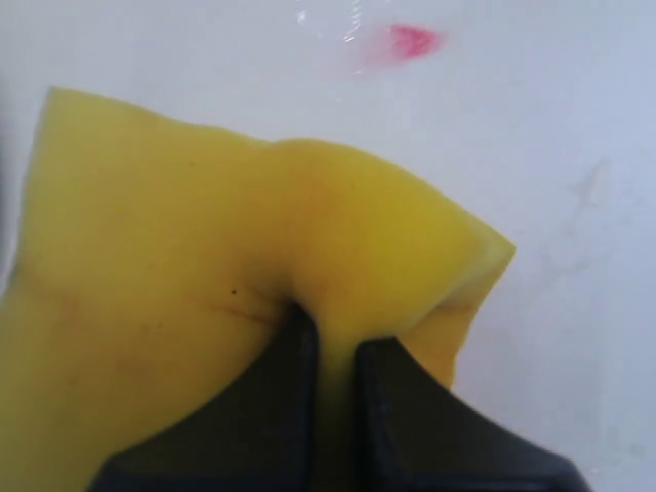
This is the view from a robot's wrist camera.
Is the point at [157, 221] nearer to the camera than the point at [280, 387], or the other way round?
The point at [280, 387] is closer to the camera.

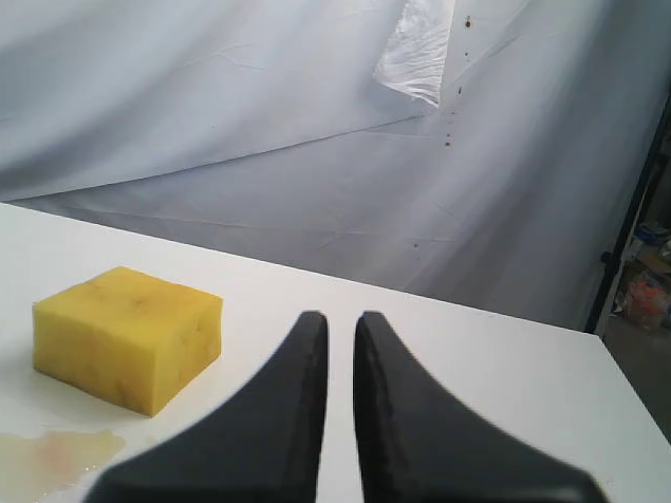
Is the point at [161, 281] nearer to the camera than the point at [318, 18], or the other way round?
The point at [161, 281] is closer to the camera.

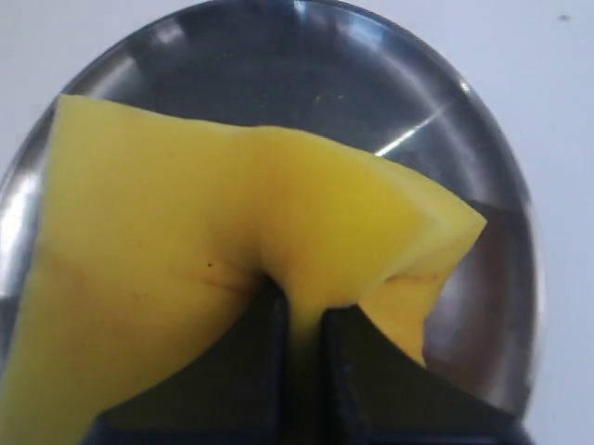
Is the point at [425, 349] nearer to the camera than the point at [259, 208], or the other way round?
The point at [259, 208] is closer to the camera.

